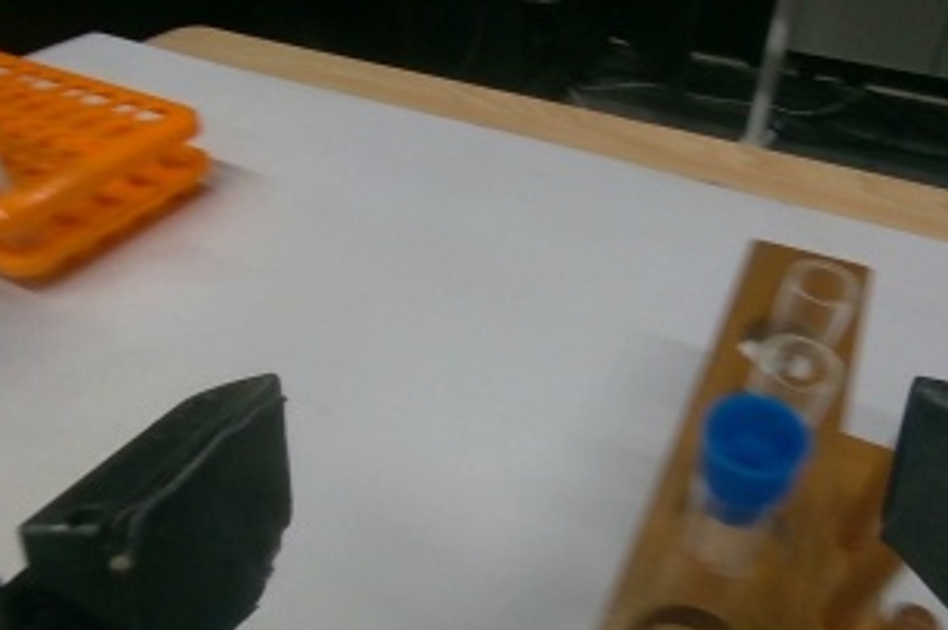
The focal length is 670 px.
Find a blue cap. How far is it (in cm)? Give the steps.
Location: (758, 436)
Edges: (755, 396), (755, 520)
Size in pixels = 520 − 396 = 124 px
Real size ≈ 2.1 cm
Distance = focal length × real size / size in pixels = 670 × 2.1 / 124 = 11.3 cm
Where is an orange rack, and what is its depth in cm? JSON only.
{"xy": [88, 137], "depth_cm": 34.3}
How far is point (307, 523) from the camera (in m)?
0.234
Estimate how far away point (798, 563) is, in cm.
12.8
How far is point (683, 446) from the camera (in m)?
0.149
